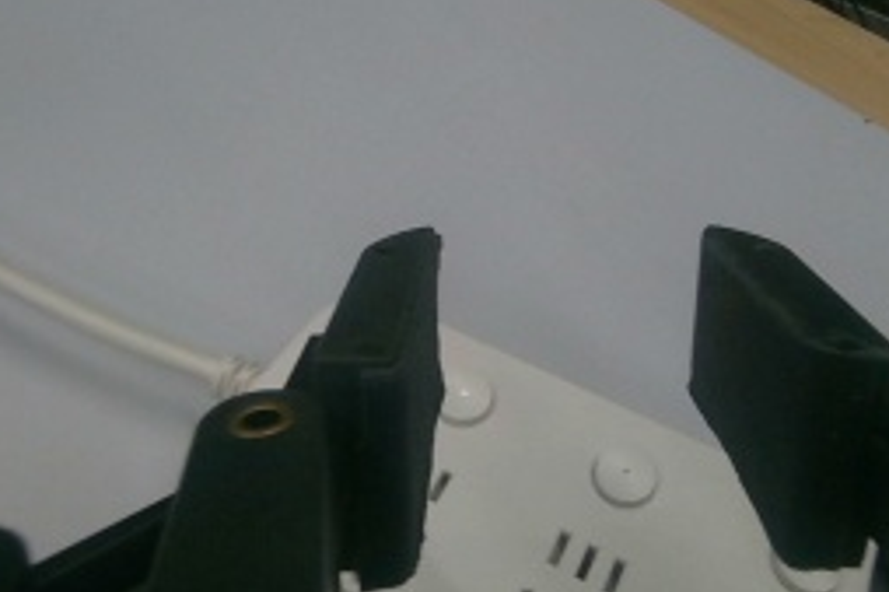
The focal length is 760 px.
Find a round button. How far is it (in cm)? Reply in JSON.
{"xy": [624, 474], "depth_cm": 16.9}
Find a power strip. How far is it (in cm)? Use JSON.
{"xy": [596, 562], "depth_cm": 15.7}
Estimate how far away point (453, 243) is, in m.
0.257
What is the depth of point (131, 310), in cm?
23.2
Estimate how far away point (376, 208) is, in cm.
26.6
